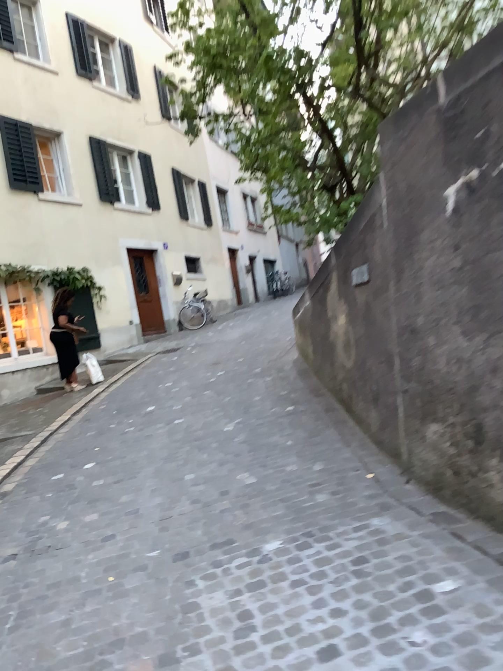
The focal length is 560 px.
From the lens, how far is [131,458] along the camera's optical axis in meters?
4.89

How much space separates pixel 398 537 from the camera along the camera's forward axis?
8.78ft

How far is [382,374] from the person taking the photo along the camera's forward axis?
12.2 ft

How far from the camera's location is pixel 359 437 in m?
4.28

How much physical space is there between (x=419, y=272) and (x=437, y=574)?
1.52 metres

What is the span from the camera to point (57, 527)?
374cm

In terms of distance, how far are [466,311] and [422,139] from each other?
3.07 feet

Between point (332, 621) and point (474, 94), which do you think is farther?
point (474, 94)

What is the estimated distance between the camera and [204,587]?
2576 millimetres

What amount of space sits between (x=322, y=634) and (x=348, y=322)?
9.18 ft

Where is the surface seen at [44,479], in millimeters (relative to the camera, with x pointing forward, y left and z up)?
(4895, 1806, -1329)

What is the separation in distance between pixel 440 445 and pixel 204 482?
5.73 ft

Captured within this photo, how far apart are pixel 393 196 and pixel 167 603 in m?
2.44

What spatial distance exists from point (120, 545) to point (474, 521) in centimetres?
194

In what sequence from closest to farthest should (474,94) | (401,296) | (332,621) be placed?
(332,621) < (474,94) < (401,296)

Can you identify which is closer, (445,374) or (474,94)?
(474,94)

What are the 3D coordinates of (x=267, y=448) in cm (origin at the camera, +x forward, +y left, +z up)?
(444, -13, -96)

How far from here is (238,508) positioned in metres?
3.41

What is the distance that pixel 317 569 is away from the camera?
2539 mm

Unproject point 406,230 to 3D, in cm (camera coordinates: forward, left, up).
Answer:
(314, -88, 55)

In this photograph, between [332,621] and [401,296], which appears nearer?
[332,621]

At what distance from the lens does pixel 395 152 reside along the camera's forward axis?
3146 millimetres

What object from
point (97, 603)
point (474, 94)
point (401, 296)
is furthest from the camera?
point (401, 296)
